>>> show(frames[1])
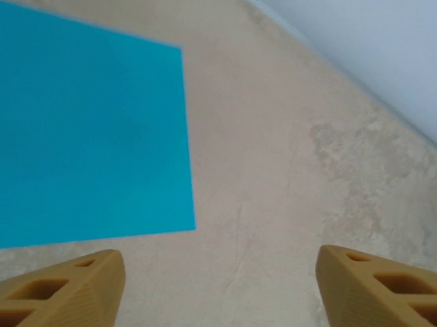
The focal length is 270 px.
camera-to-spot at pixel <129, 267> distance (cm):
20.8
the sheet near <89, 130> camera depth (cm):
22.2
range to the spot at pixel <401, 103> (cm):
56.0
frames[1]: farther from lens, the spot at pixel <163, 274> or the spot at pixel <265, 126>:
spot at pixel <265, 126>
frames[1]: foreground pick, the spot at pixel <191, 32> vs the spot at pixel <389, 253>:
spot at pixel <191, 32>
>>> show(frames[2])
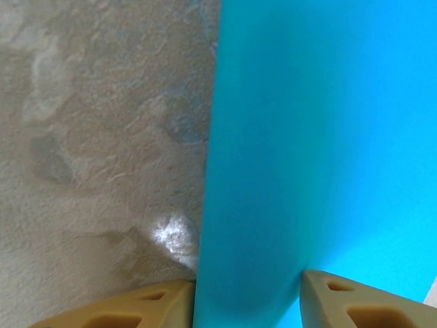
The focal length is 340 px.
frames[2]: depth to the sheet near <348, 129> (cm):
7.6
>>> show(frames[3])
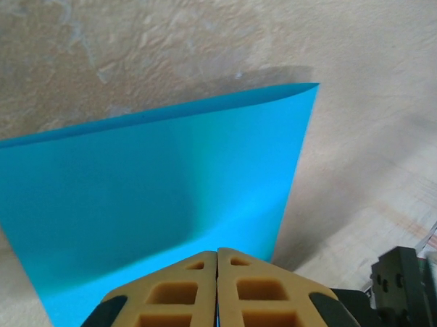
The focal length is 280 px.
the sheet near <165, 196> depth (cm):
8.4
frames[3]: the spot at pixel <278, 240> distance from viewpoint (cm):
15.3
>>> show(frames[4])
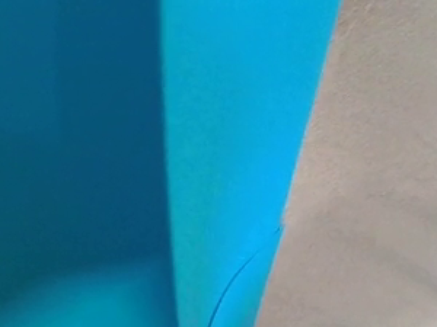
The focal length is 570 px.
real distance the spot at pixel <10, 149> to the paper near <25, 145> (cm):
0.2
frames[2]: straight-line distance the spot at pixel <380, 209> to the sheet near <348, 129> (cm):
2.9
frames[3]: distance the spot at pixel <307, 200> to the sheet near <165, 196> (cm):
9.1
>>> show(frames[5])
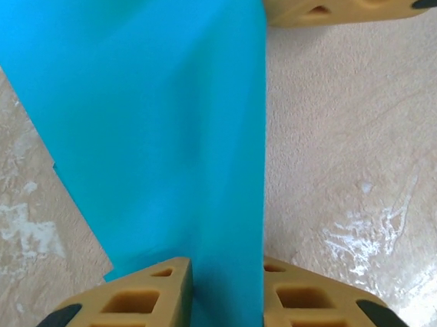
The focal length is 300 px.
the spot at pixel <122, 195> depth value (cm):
10.0
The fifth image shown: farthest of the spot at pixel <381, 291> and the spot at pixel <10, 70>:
spot at pixel <10, 70>
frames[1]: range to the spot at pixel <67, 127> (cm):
21.4
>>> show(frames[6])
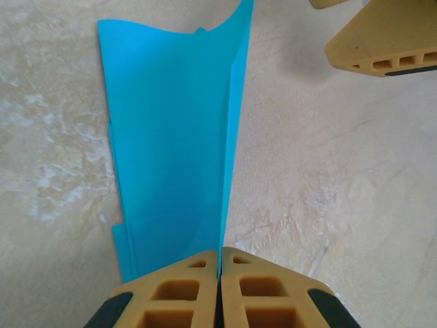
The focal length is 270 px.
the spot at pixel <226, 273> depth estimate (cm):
7.3
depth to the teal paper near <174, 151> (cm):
12.3
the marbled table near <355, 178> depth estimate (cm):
17.3
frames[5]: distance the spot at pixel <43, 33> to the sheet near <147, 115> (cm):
5.5
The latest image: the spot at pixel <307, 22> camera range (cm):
22.9
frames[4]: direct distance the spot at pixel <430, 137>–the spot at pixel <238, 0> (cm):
12.7
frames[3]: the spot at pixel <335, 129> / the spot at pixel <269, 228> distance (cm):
5.6
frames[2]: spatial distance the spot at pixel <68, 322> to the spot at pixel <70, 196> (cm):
2.5
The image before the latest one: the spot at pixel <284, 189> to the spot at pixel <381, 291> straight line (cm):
4.3
